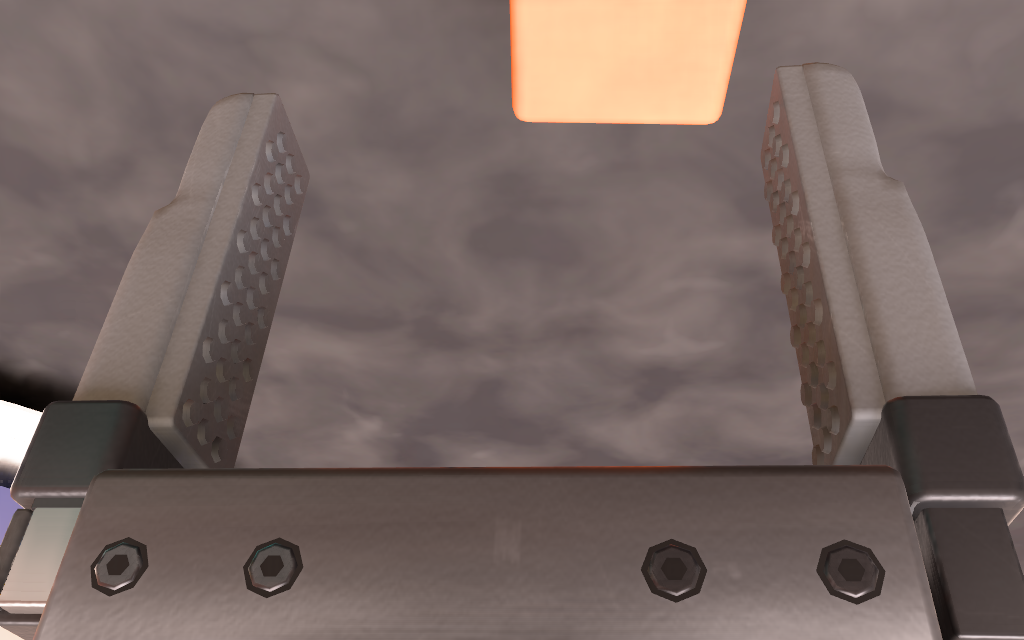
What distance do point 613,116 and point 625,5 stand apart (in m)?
0.02

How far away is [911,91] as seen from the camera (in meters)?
0.20

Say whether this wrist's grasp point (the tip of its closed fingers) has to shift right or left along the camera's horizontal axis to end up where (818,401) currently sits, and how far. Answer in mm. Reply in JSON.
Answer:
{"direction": "right", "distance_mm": 32}

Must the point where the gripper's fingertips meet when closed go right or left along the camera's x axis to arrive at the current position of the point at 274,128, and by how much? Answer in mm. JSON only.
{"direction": "left", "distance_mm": 35}

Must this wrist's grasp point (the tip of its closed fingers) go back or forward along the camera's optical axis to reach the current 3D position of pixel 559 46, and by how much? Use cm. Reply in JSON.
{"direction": "forward", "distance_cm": 2.4}

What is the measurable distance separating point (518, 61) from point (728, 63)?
0.04m

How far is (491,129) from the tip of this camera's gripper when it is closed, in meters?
0.09

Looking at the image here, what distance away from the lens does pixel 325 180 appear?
236 mm

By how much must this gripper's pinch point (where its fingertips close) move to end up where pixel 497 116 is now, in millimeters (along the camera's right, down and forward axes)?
(-5, -22, 88)

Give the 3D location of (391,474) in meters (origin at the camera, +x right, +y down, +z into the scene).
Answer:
(-0.010, 0.013, 0.073)

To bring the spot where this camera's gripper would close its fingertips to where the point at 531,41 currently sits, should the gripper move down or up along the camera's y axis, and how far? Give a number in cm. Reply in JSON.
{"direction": "up", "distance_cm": 2.0}

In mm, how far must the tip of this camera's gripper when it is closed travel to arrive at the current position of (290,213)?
37

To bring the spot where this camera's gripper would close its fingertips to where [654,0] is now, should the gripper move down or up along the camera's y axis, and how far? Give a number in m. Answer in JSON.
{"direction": "up", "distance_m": 0.024}

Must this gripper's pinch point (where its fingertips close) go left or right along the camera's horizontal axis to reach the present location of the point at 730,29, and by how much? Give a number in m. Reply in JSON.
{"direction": "right", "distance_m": 0.035}

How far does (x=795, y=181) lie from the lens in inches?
4.19

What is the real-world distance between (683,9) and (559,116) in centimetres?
3.1

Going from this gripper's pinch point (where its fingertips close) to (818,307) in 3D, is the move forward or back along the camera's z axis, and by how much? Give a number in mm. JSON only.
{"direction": "back", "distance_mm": 32}

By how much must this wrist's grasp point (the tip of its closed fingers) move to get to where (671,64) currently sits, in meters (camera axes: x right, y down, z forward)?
(0.026, -0.016, 0.026)

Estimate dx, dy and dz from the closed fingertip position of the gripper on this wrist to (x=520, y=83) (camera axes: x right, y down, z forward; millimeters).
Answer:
(0, -14, 31)

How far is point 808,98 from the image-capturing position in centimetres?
11.2
